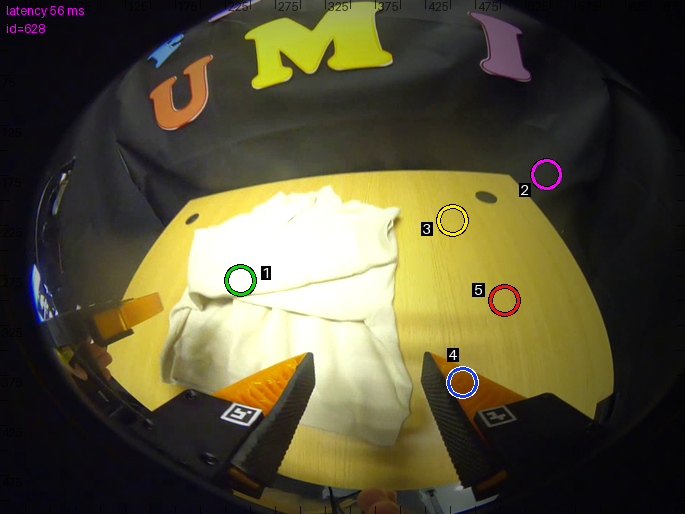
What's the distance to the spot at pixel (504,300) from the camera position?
27.4 centimeters.
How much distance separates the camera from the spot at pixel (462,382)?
9.2 centimeters.
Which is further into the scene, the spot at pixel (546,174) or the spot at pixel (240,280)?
The spot at pixel (546,174).
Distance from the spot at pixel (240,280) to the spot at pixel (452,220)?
42.8 centimeters.
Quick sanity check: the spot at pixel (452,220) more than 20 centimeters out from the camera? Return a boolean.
True
